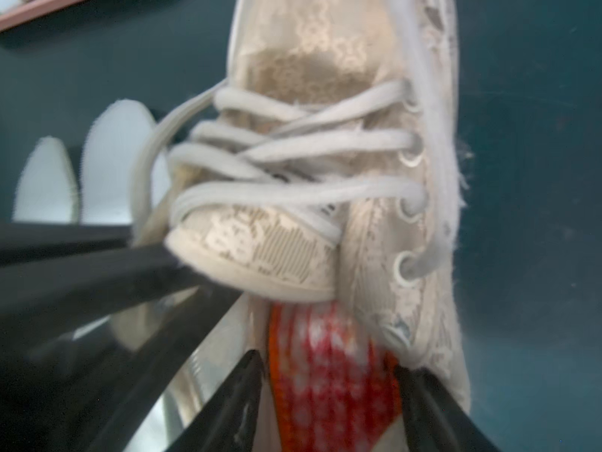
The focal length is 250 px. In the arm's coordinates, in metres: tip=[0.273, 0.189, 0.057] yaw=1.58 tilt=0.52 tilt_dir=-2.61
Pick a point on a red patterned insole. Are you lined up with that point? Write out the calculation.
Red patterned insole: at (332, 371)
Where the gripper would land: (323, 367)
Gap right in the image ≈ 0.005 m
Gap up in the image ≈ 0.003 m
Image right, in the arm's axes = (cos(yaw), sin(yaw)) = (cos(1.58), sin(1.58)) = (-0.009, 1.000)
Image up, in the arm's axes = (-sin(yaw), cos(yaw)) = (-1.000, -0.009)
Move = gap right × image right + gap up × image up = 0.005 × (-0.009, 1.000) + 0.003 × (-1.000, -0.009) = (-0.003, 0.005) m
New position = tip + move = (0.273, 0.189) + (-0.003, 0.005) = (0.270, 0.194) m
Distance to move = √((-0.003)² + 0.005²) = 0.006 m
Lined up (within 0.02 m)? 0.006 < 0.02, so yes
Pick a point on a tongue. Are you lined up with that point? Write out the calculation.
Tongue: at (255, 255)
Where the gripper would land: (323, 367)
Gap right in the image ≈ -0.010 m
Gap up in the image ≈ 0.043 m
Image right, in the arm's axes = (cos(yaw), sin(yaw)) = (cos(1.58), sin(1.58)) = (-0.009, 1.000)
Image up, in the arm's axes = (-sin(yaw), cos(yaw)) = (-1.000, -0.009)
Move = gap right × image right + gap up × image up = -0.010 × (-0.009, 1.000) + 0.043 × (-1.000, -0.009) = (-0.043, -0.010) m
New position = tip + move = (0.273, 0.189) + (-0.043, -0.010) = (0.230, 0.179) m
Distance to move = √((-0.043)² + (-0.010)²) = 0.044 m
Lined up (within 0.02 m)? 0.044 ≥ 0.02, so no
